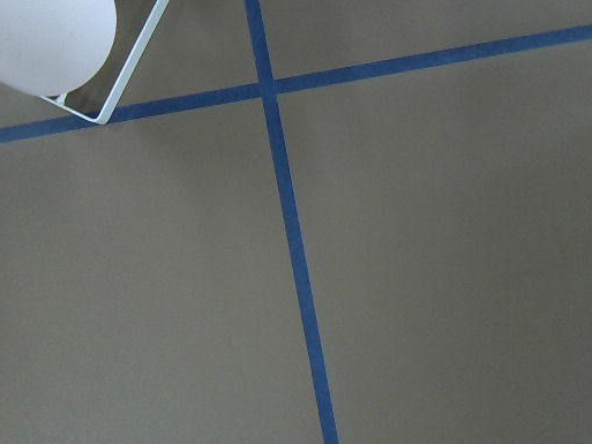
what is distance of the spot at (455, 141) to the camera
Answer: about 35.4 cm
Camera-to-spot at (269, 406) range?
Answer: about 36.8 cm
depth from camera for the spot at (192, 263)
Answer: about 36.3 cm
